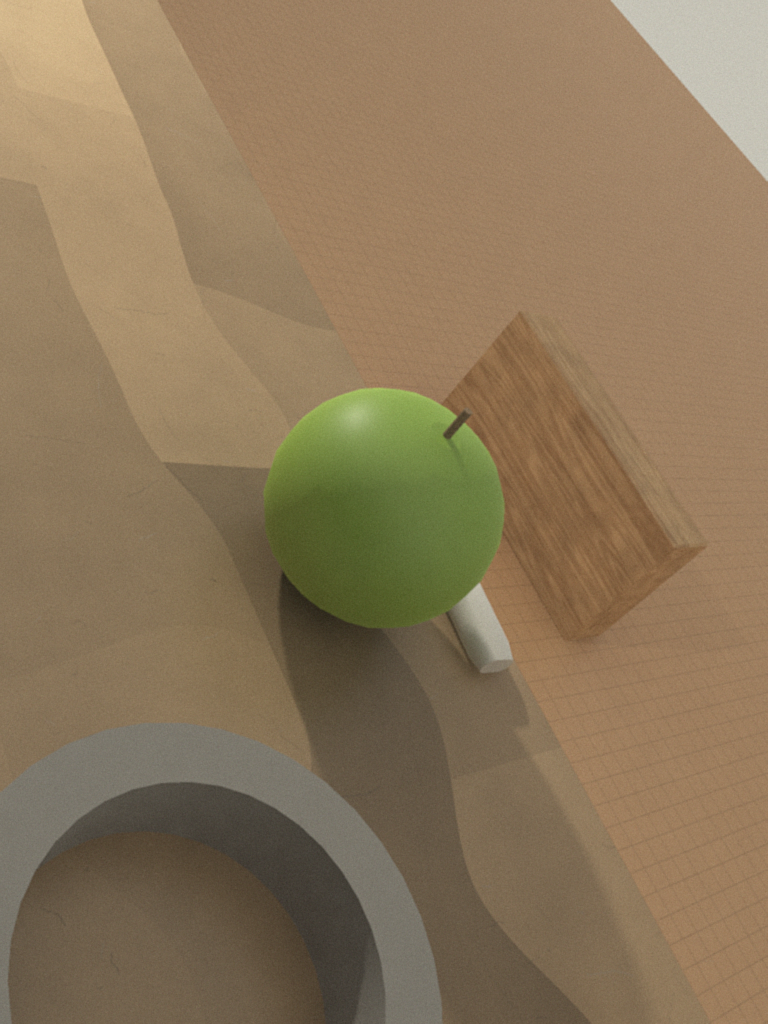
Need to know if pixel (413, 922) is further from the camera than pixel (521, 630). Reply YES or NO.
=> NO
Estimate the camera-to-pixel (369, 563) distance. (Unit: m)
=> 0.27 meters
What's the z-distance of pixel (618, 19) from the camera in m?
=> 5.34 meters
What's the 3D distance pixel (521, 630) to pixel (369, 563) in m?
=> 1.55 meters
